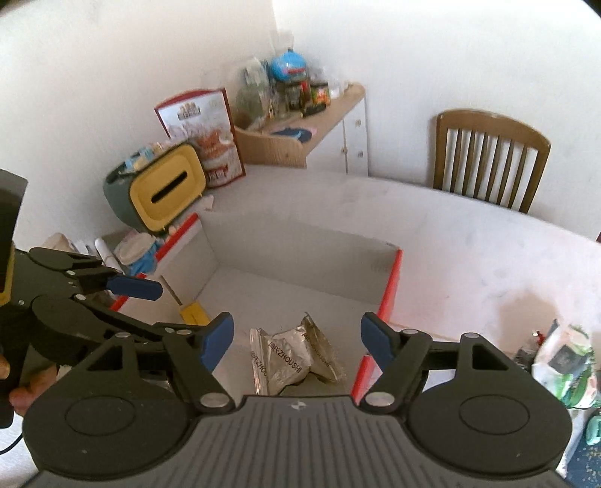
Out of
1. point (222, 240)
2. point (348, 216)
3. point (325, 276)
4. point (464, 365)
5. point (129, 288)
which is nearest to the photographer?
point (464, 365)

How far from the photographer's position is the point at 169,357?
7.5 cm

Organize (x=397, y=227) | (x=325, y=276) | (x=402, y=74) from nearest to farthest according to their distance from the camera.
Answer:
(x=325, y=276) < (x=397, y=227) < (x=402, y=74)

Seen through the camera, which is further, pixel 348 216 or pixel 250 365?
pixel 348 216

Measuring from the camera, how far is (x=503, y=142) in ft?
2.497

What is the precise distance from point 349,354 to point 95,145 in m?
0.655

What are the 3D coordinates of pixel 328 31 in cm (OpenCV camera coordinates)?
(12.5, -85.4, 85.1)

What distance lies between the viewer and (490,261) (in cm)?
35.7

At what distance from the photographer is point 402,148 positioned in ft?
3.559

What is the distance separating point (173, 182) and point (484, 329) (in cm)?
58.0

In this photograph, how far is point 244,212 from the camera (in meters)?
0.541

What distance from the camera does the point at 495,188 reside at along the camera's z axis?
2.915 feet

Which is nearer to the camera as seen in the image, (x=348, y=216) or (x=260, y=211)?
(x=348, y=216)

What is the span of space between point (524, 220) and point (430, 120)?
71.5cm

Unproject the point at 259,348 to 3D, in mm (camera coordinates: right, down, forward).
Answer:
(-42, 110, 301)

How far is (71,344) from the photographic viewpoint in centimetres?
9.7

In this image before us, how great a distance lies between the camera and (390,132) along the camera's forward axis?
106.1 centimetres

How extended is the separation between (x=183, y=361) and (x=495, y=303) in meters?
0.387

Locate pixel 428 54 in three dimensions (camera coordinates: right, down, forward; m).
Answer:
(0.478, -0.708, 0.755)

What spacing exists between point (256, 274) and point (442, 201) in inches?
14.07

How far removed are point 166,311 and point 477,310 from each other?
41.6cm

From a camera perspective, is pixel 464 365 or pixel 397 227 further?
pixel 397 227

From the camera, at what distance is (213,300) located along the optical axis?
0.393m
